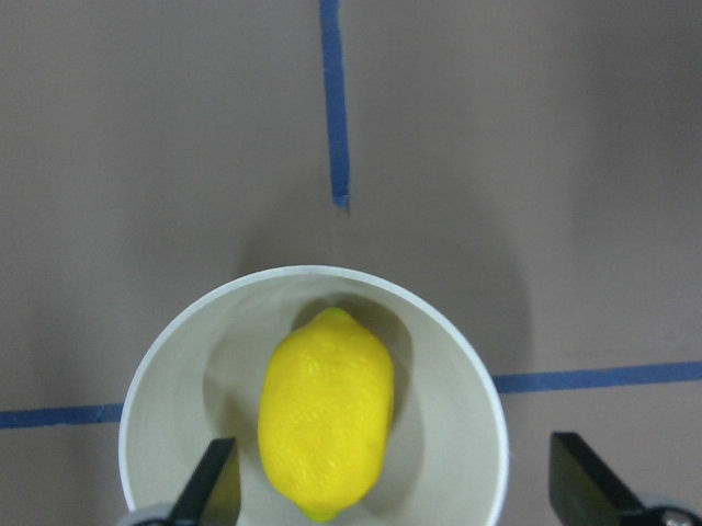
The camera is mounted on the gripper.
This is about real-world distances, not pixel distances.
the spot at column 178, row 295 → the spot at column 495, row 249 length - 16cm.
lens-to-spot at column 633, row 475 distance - 26cm.
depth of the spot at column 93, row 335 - 27cm.
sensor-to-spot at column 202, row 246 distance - 26cm.
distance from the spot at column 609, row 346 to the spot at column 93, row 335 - 27cm.
